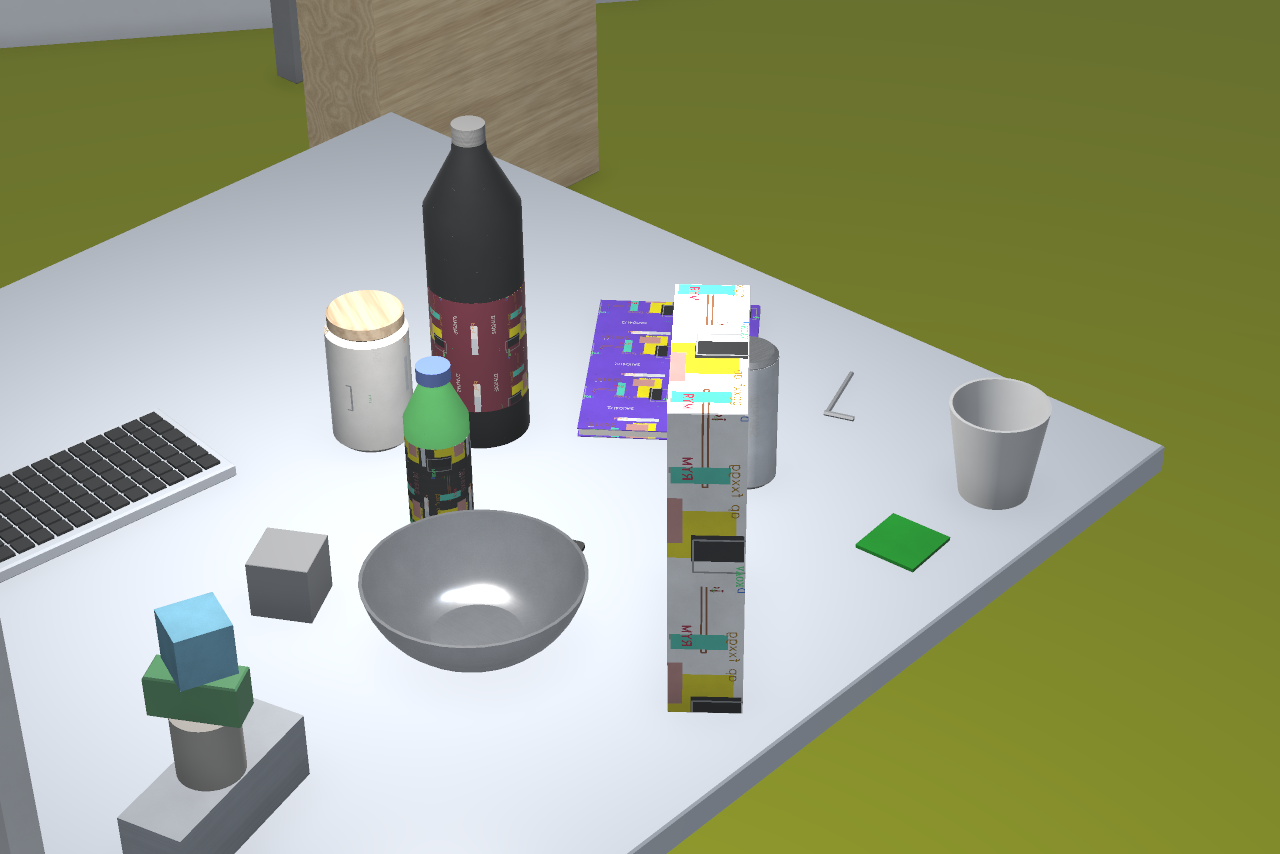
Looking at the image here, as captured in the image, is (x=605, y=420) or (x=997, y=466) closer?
(x=997, y=466)

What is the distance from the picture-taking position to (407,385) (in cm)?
225.5

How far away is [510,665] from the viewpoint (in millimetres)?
1978

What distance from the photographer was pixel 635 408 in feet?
7.60

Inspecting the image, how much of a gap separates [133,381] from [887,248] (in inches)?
75.41

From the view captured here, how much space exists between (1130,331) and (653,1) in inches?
57.79

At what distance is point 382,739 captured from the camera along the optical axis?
193.7 cm

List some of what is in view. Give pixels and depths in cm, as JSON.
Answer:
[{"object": "hex key", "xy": [835, 400], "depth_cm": 233.4}, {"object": "block", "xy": [196, 641], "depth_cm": 173.5}]

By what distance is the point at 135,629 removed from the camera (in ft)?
6.75

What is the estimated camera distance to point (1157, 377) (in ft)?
12.20

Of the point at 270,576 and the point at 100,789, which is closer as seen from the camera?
the point at 100,789

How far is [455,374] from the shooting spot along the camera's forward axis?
7.345 ft

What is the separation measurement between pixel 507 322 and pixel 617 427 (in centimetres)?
15.4

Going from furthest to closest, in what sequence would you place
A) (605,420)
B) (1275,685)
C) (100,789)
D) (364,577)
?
(1275,685) > (605,420) > (364,577) > (100,789)

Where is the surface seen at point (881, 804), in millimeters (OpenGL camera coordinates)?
(287, -449, -2932)

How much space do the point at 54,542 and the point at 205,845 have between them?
0.45 meters

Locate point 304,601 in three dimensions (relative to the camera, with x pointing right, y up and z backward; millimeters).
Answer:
(-279, -145, -2049)

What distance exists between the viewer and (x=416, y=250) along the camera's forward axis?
2.59 meters
